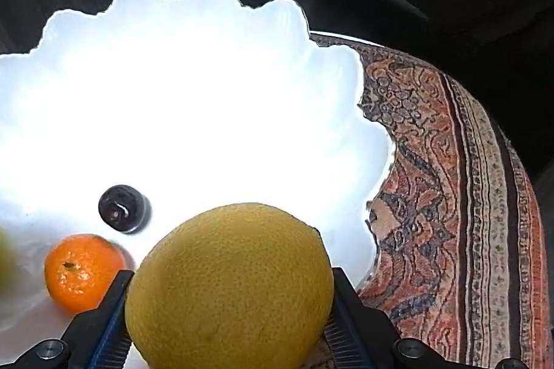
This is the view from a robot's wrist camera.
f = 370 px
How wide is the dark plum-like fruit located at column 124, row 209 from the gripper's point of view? To fit around the dark plum-like fruit located at column 124, row 209, the fingers should spread 0.030 m.
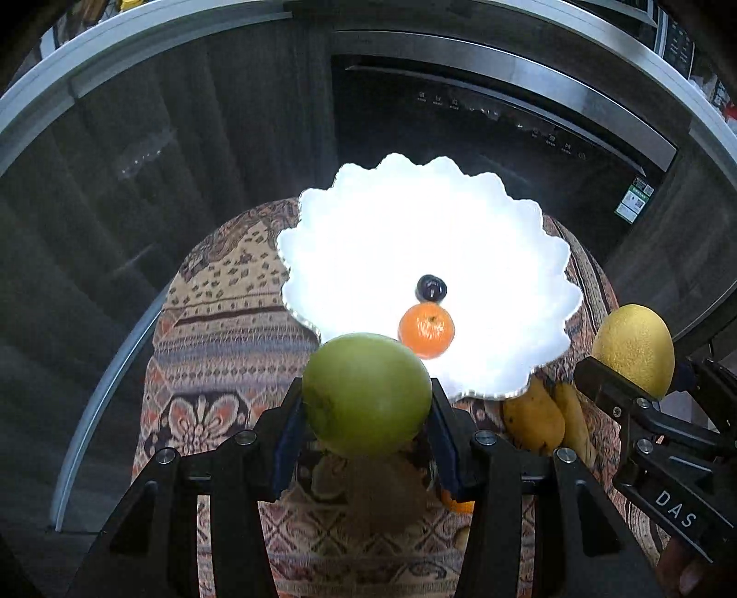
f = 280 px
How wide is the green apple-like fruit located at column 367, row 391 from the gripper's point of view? To fit around the green apple-like fruit located at column 367, row 391, the fingers should spread 0.044 m.
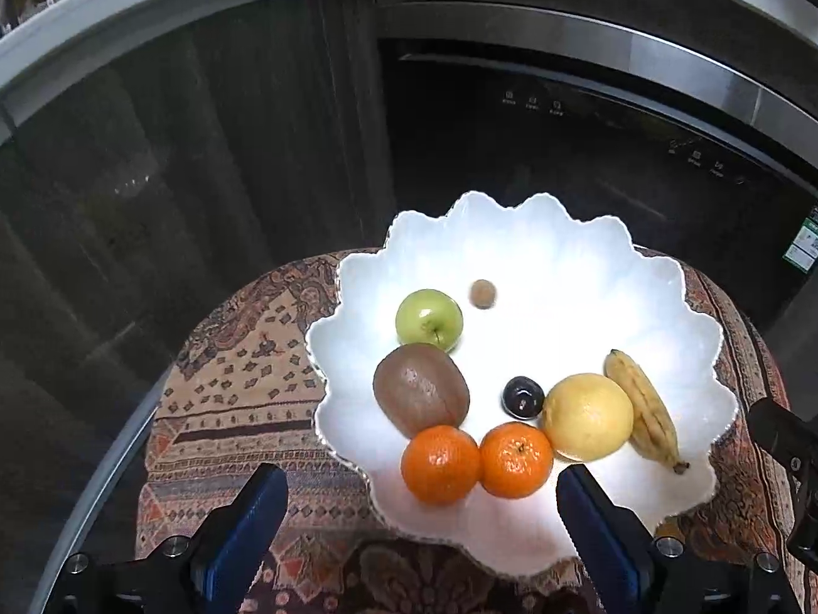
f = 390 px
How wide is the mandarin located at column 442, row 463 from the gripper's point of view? To fit around the mandarin located at column 442, row 463, the fingers should spread 0.045 m.
